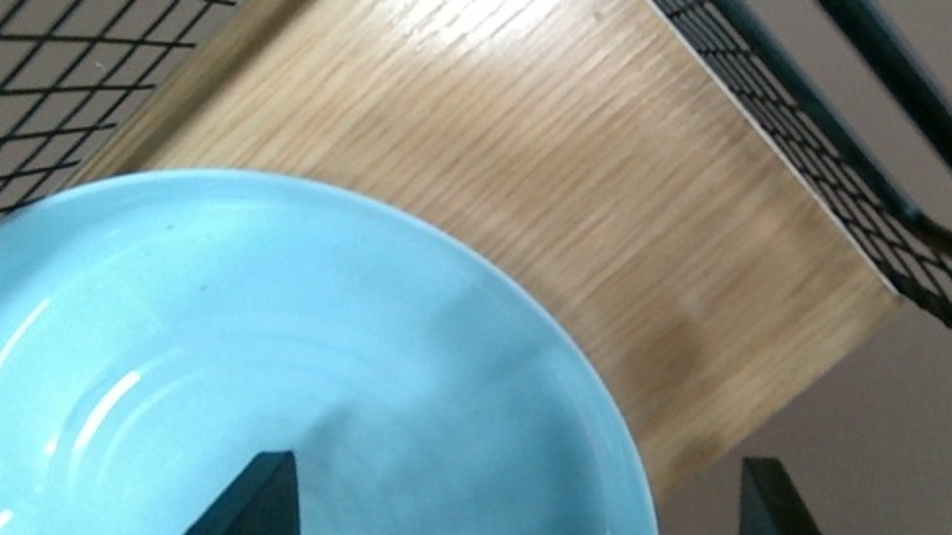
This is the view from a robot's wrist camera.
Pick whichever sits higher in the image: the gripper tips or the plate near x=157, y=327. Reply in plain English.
In the image, the plate near x=157, y=327 appears higher than the gripper tips.
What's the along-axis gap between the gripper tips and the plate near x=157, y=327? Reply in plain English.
1.3 centimetres or so.
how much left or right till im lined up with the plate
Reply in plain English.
Roughly 8.6 centimetres left for the plate.
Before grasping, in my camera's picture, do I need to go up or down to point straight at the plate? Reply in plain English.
It's up.
